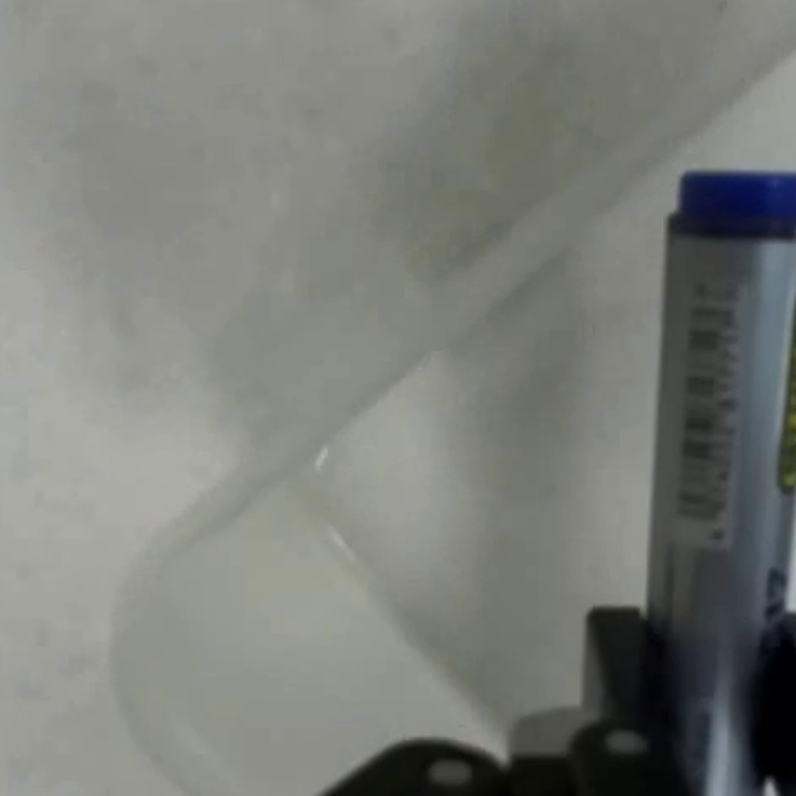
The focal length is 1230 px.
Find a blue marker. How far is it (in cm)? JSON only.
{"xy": [736, 420], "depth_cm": 14.6}
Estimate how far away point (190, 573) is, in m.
0.215
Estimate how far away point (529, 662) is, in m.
0.218
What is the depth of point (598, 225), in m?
0.190
